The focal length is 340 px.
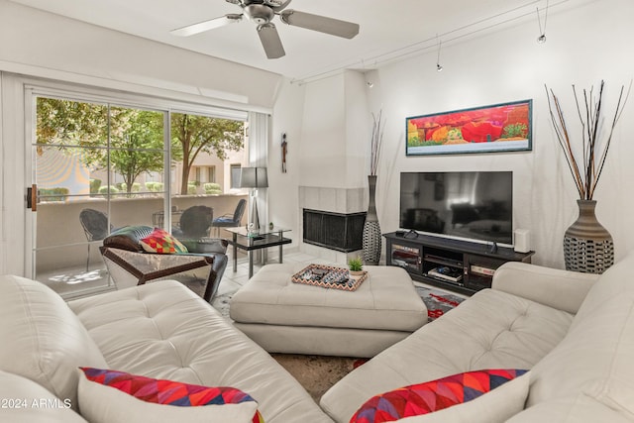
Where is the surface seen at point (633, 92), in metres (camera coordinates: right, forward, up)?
(2.51, 2.71, 0.94)

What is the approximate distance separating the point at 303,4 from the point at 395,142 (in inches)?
80.7

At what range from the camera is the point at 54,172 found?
3260 mm

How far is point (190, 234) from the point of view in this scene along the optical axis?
432 centimetres

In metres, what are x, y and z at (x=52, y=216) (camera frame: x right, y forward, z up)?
(-2.55, 3.29, -0.05)

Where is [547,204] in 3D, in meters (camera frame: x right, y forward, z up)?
(2.15, 3.19, 0.06)

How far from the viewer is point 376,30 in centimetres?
340

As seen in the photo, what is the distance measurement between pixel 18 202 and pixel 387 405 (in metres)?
3.65

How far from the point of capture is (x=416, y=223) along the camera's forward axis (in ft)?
13.0

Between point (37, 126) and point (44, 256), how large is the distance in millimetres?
1226

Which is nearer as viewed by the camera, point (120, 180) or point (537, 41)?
point (537, 41)

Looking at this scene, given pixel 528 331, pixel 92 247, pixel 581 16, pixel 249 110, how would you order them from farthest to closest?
pixel 249 110 → pixel 92 247 → pixel 581 16 → pixel 528 331

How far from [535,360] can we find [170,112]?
4.09 meters

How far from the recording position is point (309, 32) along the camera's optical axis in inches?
134

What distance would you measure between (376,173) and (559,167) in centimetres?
206

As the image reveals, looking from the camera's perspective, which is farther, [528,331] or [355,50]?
[355,50]

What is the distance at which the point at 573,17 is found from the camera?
2963 mm

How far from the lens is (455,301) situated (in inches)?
125

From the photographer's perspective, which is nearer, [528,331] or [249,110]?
[528,331]

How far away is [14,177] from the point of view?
3.01m

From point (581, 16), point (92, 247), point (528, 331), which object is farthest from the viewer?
point (92, 247)

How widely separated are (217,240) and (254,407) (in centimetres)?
322

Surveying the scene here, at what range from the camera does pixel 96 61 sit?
3.28 meters
